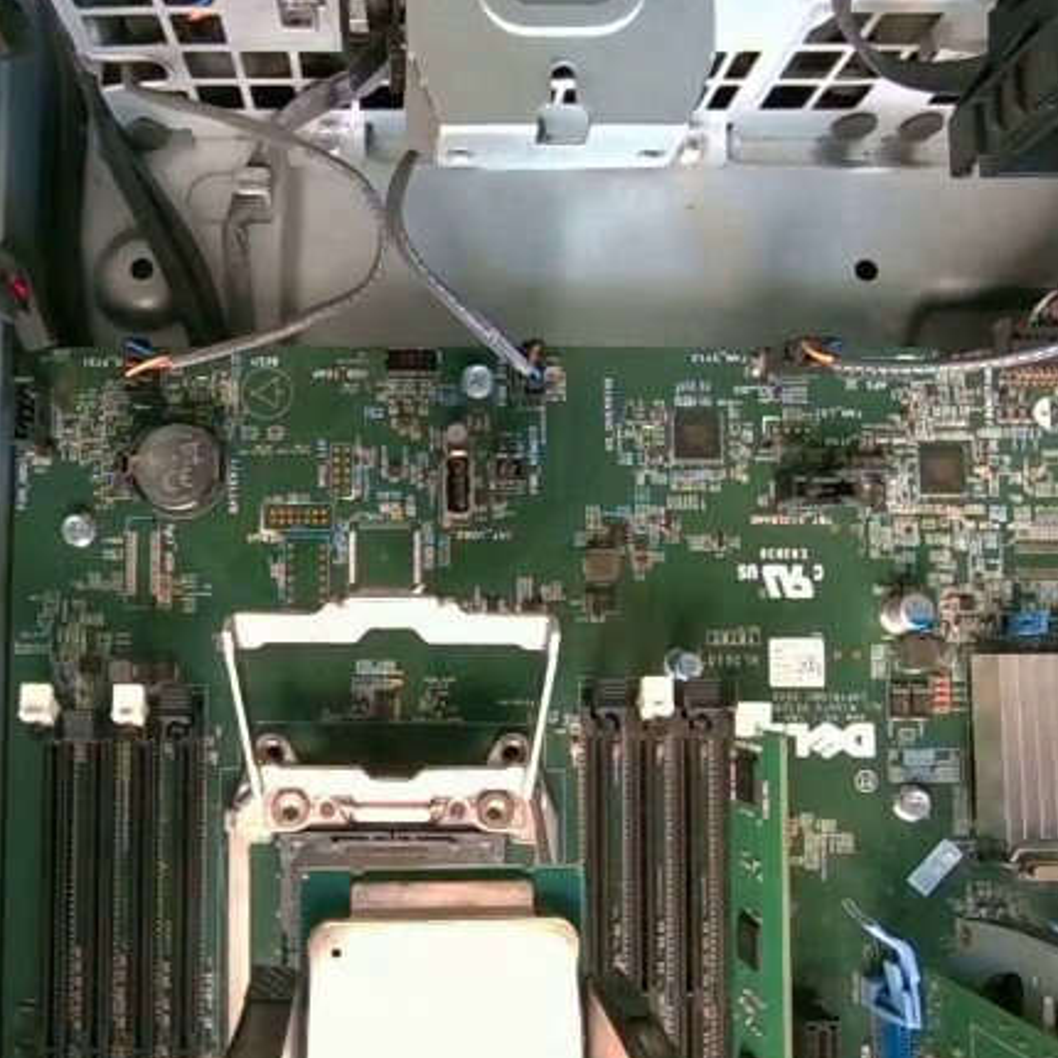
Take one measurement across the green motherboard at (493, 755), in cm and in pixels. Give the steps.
Physical span: about 22.8 cm
Edges: (8, 748), (1014, 763)
Span in pixels = sqrt((1014 - 8)^2 + (763 - 748)^2) = 1006 px
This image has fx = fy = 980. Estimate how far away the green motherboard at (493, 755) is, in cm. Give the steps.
Distance from the camera = focal length * physical span / span in pixels = 980 * 22.8 / 1006 = 22.2 cm
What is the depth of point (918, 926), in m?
0.223
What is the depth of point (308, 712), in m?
0.228
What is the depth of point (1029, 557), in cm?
22.8
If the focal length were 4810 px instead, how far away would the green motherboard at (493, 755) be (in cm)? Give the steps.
Distance from the camera = focal length * physical span / span in pixels = 4810 * 22.8 / 1006 = 109.0 cm
